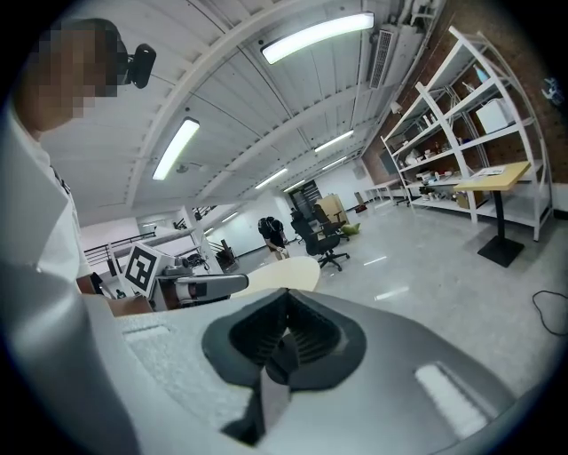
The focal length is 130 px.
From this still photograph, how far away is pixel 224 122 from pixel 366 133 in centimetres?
445.2

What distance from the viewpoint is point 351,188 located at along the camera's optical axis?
4545 millimetres

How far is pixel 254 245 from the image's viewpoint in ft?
14.611

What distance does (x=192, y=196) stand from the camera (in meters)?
3.083

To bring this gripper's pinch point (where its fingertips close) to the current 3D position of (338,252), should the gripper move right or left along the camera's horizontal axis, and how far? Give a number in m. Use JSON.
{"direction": "right", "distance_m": 0.982}

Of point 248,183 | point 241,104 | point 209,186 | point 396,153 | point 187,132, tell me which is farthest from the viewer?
point 248,183

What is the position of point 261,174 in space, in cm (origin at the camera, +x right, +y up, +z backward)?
(-80.1, 144.9, -394.8)

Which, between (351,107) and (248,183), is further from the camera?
(248,183)

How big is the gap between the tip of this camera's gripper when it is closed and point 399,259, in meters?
1.872

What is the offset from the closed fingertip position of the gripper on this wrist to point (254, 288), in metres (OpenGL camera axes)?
(-0.224, -0.408, -0.759)

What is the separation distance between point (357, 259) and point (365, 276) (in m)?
0.507

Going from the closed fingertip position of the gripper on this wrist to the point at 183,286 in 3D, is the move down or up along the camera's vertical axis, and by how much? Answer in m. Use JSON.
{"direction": "down", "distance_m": 0.032}

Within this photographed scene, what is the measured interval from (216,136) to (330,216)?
10.255 ft

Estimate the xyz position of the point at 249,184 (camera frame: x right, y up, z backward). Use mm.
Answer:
(-1207, 1204, -4137)

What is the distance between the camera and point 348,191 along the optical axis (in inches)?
179.40

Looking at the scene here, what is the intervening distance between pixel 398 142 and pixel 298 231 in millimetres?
3087

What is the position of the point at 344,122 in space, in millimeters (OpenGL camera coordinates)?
(1467, 2559, -2839)

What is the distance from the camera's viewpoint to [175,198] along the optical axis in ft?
8.728

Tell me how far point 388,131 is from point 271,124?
122.41 inches

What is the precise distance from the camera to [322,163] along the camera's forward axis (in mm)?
4433

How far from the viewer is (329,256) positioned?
2.114 metres

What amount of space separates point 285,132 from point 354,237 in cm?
256.3

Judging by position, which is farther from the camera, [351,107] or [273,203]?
[273,203]

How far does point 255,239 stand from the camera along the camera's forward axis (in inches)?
174.40

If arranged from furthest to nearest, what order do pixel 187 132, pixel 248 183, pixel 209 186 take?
pixel 248 183 → pixel 209 186 → pixel 187 132

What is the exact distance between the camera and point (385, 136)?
2927 mm

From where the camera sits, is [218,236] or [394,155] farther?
[218,236]
